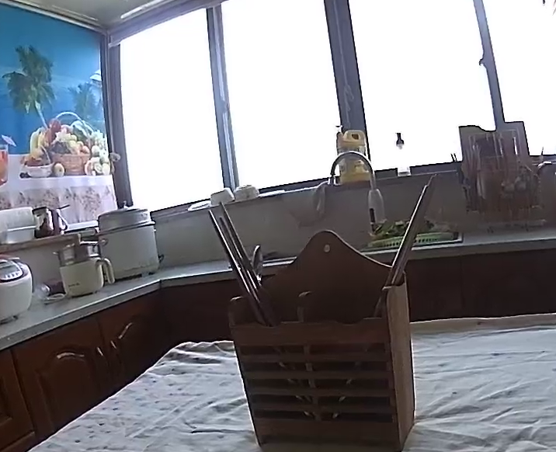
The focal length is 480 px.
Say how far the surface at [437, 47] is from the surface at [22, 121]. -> Roughly 193.8 cm.
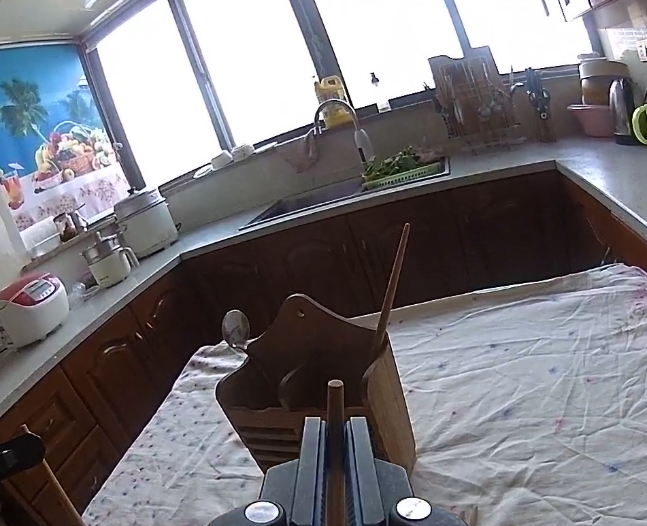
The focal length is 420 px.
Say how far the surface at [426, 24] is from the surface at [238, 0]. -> Roughly 97.6 cm.
